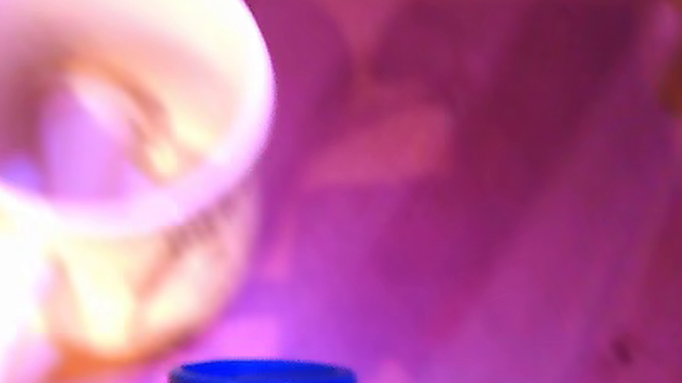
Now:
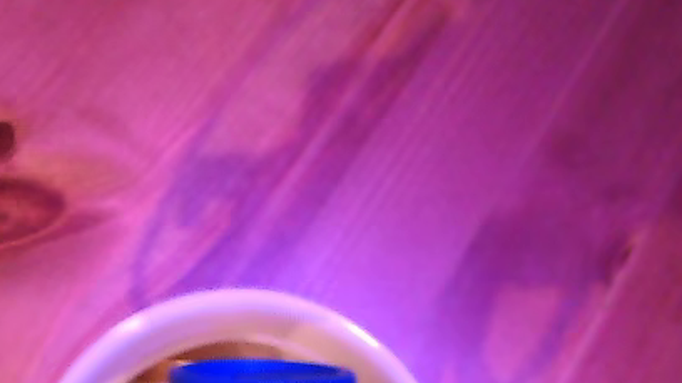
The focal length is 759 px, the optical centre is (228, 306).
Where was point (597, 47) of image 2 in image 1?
out of view
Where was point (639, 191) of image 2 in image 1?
[482, 42]
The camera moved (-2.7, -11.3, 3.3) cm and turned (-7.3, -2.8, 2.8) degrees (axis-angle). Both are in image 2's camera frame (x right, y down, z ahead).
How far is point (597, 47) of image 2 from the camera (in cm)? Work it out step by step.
Same point in image 1: out of view, so can't triangulate
Estimated depth ≈ 27.1 cm
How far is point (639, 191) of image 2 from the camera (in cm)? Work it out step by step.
Same point in image 1: (482, 42)
Lens distortion: small
With the camera's turn undone = (482, 42) rotated by (7.3, 2.8, -2.8) degrees = (523, -92)
Shift in y = -92 - 191 = -283 px
Pixels from centre = -92 - 306 = -398 px
Depth = (focal length × move down - pixels from centre × move ahead) / shift = (759 × (-11.3) - (-398) × 3.3) / (-283) = (-8576.7 - (-1313.4)) / (-283) = -7263.3 / (-283) = 25.7 cm
